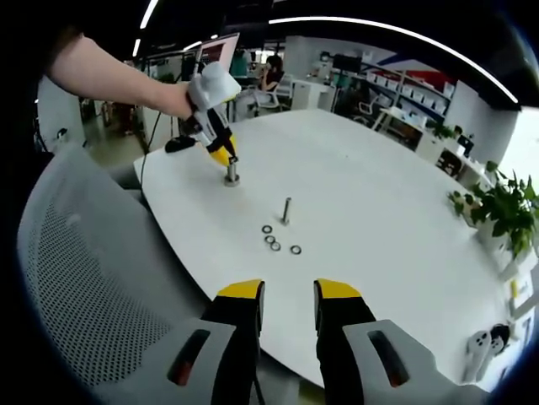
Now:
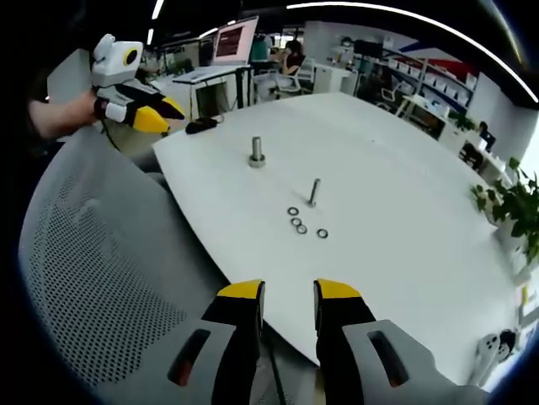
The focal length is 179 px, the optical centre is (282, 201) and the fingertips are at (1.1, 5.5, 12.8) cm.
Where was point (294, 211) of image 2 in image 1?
[268, 229]
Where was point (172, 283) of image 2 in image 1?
[153, 296]
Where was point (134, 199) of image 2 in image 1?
[115, 216]
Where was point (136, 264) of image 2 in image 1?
[118, 277]
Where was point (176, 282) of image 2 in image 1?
[157, 296]
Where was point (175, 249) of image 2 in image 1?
[155, 264]
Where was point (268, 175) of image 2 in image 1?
[242, 195]
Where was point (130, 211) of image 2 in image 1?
[111, 227]
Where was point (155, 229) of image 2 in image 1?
[135, 244]
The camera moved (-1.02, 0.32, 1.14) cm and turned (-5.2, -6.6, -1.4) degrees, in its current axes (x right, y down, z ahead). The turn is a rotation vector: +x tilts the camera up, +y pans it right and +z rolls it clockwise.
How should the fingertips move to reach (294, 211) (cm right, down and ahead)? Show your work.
Same point in image 1: (268, 229)
Lens distortion: small
Without the rotation = (268, 229) rotated by (5.2, 6.6, 1.4) degrees = (288, 212)
Shift in x = 288 − 294 = -6 px, too small to triangulate
Depth by eye ≈ 30.8 cm
Right of the camera = (x − centre x) × depth / focal length = (294 − 282) × 30.8 / 179 = 2.1 cm
Down from the camera = (y − centre y) × depth / focal length = (211 − 201) × 30.8 / 179 = 1.7 cm
From the fingertips = (right, down, depth) − fingertips = (2.1, 1.7, 30.8) − (1.1, 5.5, 12.8) = (1.0, -3.8, 18.0) cm
Between the fingers? no
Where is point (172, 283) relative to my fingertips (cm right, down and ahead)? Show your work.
Same point in image 1: (153, 296)
Lens distortion: too large to triangulate
Depth by eye ≈ 18.9 cm
Right of the camera ≈ -14.9 cm
Down from the camera ≈ 11.0 cm
From the fingertips = (right, down, depth) − fingertips = (-14.9, 11.0, 18.9) − (1.1, 5.5, 12.8) = (-16.0, 5.5, 6.1) cm
Between the fingers? no
